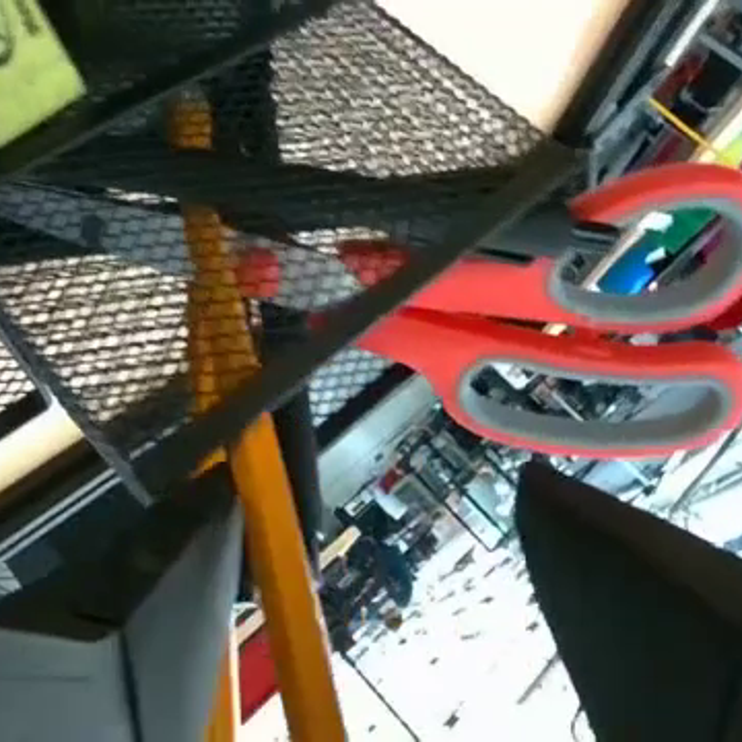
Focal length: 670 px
<question>How far are the fingers' ends from the orange pencil located at column 240, row 446? (in cm) Reply in plain English.</question>
<answer>roughly 2.4 cm</answer>
